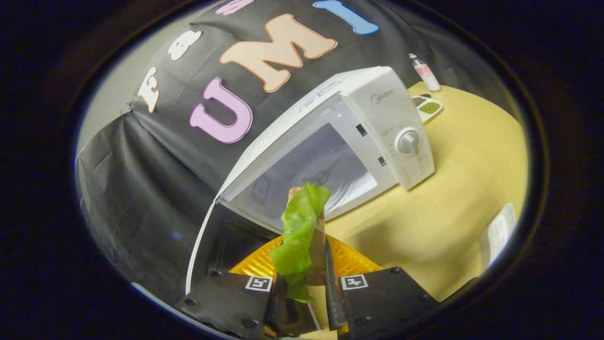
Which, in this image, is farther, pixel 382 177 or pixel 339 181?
pixel 339 181

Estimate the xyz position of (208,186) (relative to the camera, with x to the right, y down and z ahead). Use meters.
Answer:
(-0.472, 0.074, 0.646)

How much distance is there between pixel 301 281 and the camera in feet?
0.273

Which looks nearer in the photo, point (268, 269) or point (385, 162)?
point (268, 269)

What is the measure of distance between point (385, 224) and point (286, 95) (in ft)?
1.774

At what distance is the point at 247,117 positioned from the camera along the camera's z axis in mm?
530

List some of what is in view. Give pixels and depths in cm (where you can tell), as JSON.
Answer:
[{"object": "food", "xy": [302, 236], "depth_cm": 10.4}, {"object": "microwave oven", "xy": [377, 127], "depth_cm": 17.2}, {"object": "white holder", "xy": [498, 233]}]

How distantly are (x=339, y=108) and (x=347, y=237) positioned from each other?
0.923ft

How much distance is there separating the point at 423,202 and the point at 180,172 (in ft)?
2.987

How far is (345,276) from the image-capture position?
0.237 ft

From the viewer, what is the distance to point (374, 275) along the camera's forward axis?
0.198 feet

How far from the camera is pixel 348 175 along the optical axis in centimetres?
35.4

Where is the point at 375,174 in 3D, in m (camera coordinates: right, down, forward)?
(0.140, 0.002, 0.268)

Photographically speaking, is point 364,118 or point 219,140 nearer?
point 364,118

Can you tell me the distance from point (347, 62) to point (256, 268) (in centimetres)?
63.9

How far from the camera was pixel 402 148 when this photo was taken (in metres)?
0.190

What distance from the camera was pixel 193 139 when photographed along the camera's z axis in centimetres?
51.5

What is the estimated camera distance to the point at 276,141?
0.217m
